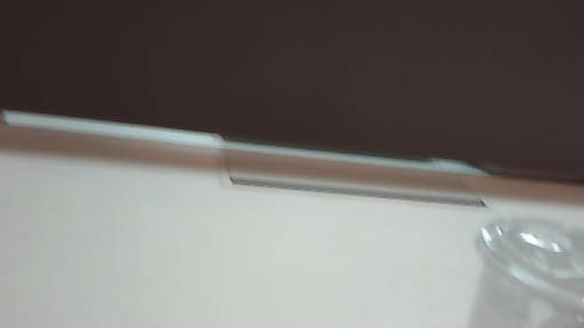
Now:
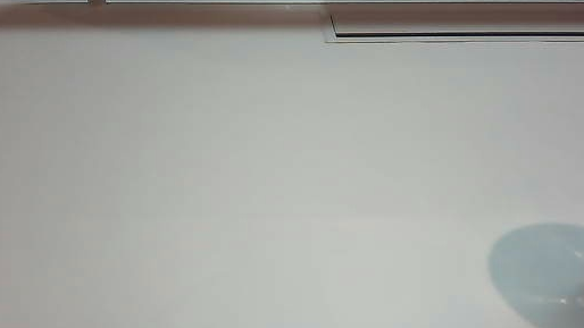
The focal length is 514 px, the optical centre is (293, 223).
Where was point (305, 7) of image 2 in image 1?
[203, 151]
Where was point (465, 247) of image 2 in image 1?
out of view
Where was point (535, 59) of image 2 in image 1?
[398, 219]
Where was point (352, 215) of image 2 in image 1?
out of view
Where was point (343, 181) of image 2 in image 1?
out of view
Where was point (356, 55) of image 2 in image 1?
[248, 202]
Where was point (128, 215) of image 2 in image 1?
out of view
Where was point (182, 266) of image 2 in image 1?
out of view
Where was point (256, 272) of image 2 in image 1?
out of view
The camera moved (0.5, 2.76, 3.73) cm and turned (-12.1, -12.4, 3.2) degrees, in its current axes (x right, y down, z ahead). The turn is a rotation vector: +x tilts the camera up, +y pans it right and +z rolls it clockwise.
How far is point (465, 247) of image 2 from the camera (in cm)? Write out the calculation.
Match in image 1: out of view, so can't triangulate
Depth by eye ≈ 31.7 cm
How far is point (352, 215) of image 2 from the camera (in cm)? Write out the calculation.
Match in image 1: out of view, so can't triangulate
Depth by eye ≈ 34.3 cm
